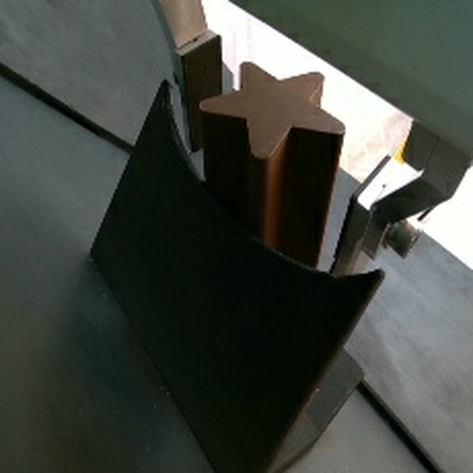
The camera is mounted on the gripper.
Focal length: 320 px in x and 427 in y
width of the brown prism: 5 centimeters
the brown prism depth: 10 centimeters
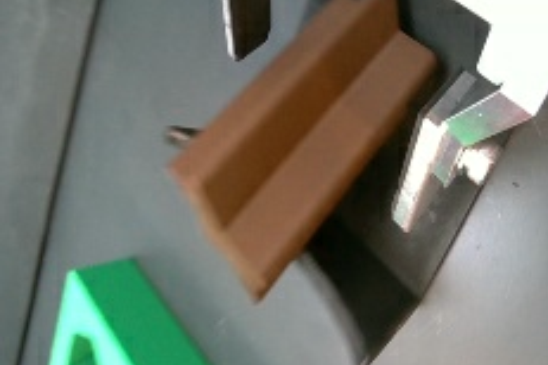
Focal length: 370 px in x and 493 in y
the brown prism depth: 13 centimeters
